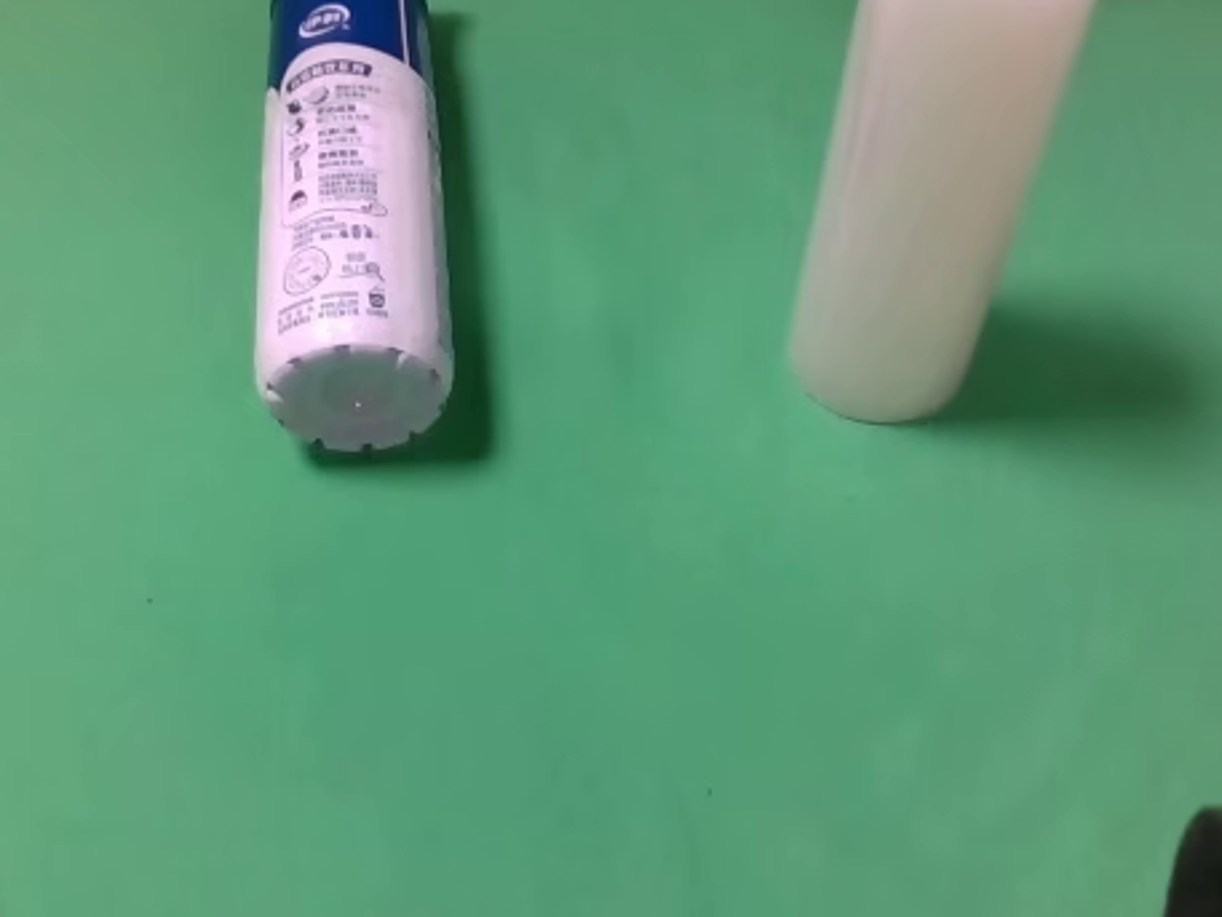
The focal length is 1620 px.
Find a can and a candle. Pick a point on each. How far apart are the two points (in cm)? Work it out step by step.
Can: pixel (354, 201), depth ≈ 40.4 cm
Candle: pixel (942, 159), depth ≈ 35.2 cm
Gap in the image plane ≈ 13.1 cm
Depth gap = 40.4 - 35.2 = 5.2 cm
Total distance = √(gap in the image plane² + depth gap²) = √(13.1² + 5.2²) = 14.1 cm
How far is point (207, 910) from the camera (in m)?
0.34
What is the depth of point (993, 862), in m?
0.34
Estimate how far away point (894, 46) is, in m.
0.34
